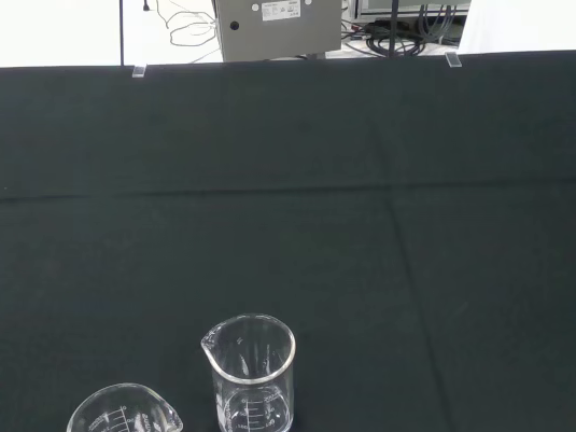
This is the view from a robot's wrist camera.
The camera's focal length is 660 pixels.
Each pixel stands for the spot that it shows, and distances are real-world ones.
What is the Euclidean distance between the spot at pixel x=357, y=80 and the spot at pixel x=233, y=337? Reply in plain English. Straight line: 0.591 m.
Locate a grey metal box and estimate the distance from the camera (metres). x=275, y=5, 2.027 m
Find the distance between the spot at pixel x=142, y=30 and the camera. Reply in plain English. It's roughly 2.540 m from the lens.
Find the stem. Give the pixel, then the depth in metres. I can't tell, because I don't see any stem.
